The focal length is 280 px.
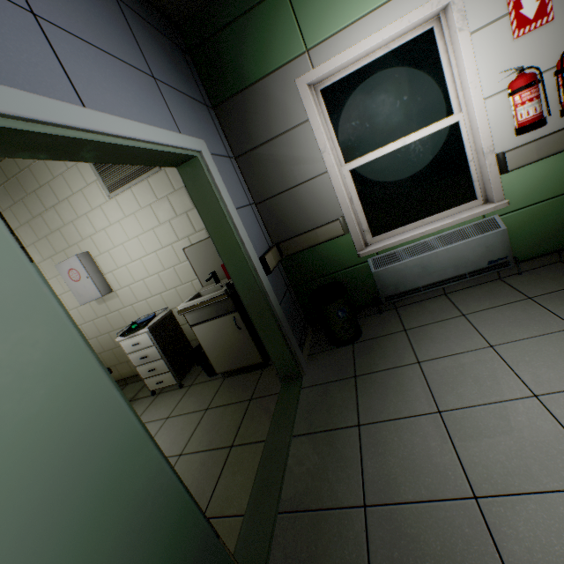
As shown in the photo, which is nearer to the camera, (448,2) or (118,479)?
(118,479)

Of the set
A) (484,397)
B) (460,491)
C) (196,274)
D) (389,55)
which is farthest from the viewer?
(196,274)

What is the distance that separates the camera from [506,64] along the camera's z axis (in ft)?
7.37

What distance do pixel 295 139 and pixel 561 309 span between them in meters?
2.57

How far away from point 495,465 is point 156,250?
11.6ft

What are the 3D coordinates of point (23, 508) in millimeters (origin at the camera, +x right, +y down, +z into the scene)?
(-512, 448, 559)

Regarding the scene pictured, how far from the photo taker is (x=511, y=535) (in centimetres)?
110

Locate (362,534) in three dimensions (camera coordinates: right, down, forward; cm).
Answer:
(37, 117, 131)

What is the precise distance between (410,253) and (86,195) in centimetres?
371

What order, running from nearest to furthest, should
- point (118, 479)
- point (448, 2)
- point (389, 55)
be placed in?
point (118, 479), point (448, 2), point (389, 55)

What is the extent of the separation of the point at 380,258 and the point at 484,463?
1904mm

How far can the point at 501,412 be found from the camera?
5.12 ft

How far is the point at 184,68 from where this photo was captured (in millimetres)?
2455

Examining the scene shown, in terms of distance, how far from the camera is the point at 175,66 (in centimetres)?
229

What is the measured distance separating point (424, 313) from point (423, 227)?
845 millimetres

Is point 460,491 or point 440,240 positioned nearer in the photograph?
point 460,491

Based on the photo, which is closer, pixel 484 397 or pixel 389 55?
pixel 484 397

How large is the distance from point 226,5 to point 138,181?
1.85 m

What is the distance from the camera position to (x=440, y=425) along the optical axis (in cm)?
164

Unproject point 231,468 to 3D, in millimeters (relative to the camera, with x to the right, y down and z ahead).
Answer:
(-356, 1310, 1981)

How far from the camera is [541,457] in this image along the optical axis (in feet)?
4.25

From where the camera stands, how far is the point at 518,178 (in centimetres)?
249

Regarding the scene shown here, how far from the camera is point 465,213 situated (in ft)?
8.70
